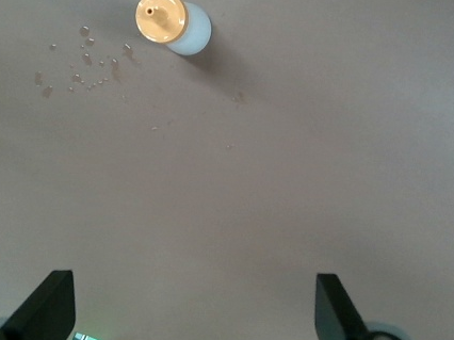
1. Which direction and how far sideways to align the fingertips with the sauce at (175, 23)?
A: right 39 millimetres B: left 39 millimetres
B
2. gripper pushed 400 millimetres where it points... still short of the sauce at (175, 23)?
A: Yes B: No
B
3. up or down in the picture so the gripper points at the sauce at (175, 23)
A: down B: up
B
